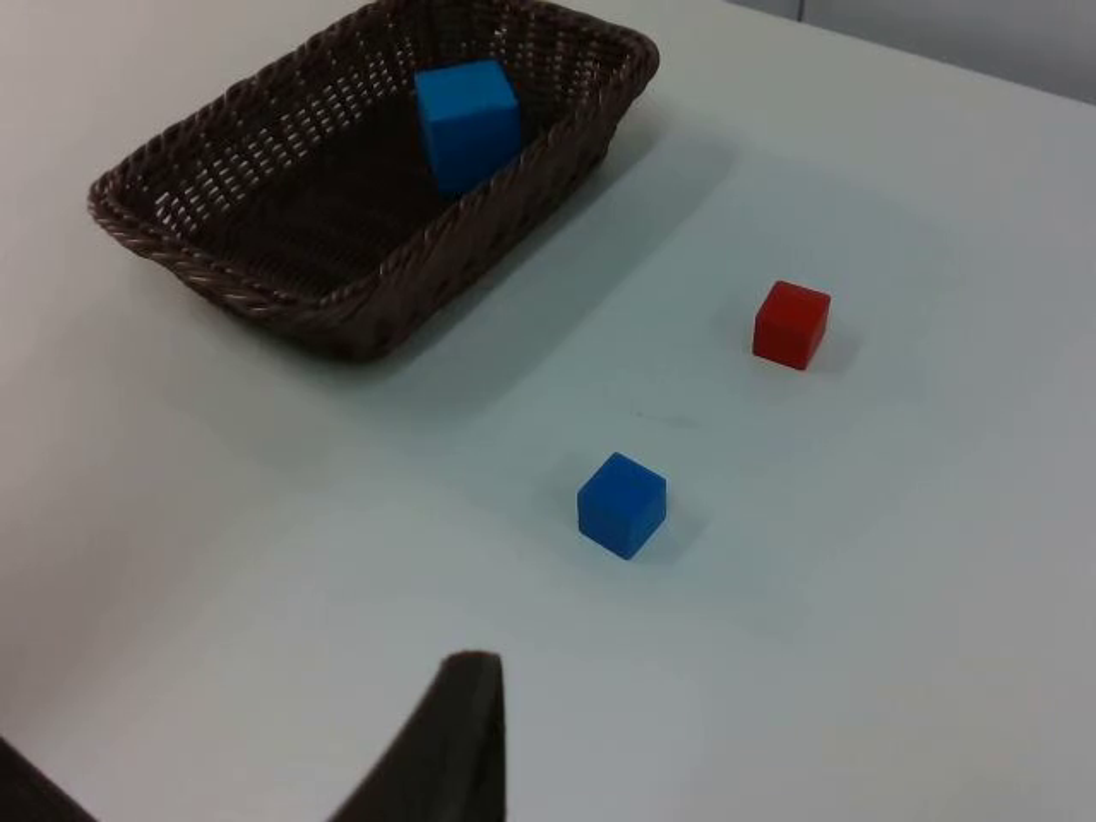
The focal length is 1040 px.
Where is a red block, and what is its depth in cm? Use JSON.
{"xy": [792, 324], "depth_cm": 52.0}
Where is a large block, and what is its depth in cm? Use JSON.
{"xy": [466, 120], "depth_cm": 58.0}
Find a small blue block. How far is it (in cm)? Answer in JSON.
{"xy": [620, 504], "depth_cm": 44.8}
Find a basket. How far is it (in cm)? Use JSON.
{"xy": [259, 232], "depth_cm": 60.7}
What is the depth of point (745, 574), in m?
0.459
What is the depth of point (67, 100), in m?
0.728
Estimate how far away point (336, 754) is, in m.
0.412
